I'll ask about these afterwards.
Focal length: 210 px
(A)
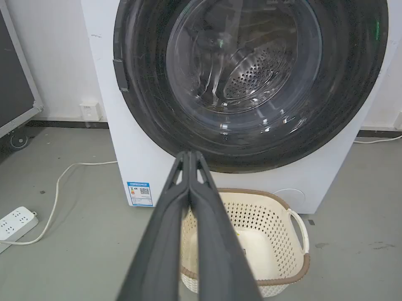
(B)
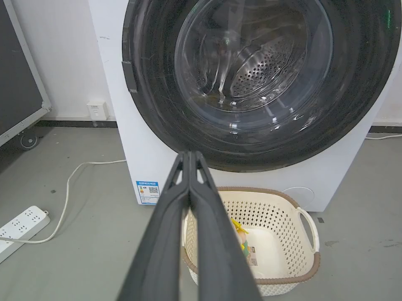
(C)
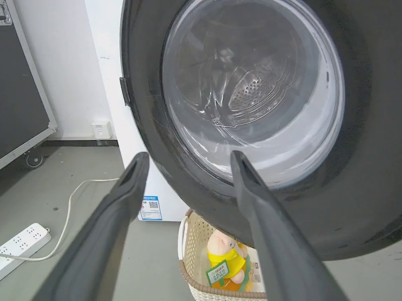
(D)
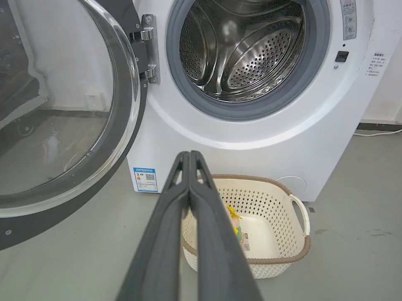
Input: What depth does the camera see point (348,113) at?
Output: Approximately 48.6 centimeters.
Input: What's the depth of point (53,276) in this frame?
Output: 51.3 centimeters, roughly.
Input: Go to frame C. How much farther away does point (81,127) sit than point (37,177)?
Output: By about 17.5 centimeters.
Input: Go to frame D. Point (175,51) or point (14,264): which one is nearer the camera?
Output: That's point (175,51).
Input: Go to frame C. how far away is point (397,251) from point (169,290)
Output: approx 66.5 centimeters
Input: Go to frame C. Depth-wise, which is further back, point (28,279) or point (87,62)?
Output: Probably point (87,62).
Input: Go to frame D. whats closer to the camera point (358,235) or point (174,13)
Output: Point (174,13) sits closer.
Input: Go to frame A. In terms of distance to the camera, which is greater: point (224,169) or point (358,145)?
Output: It would be point (358,145).
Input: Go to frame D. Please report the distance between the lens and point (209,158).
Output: 58.6 centimeters, roughly.
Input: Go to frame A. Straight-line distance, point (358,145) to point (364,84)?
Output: I'd say 84.6 centimeters.
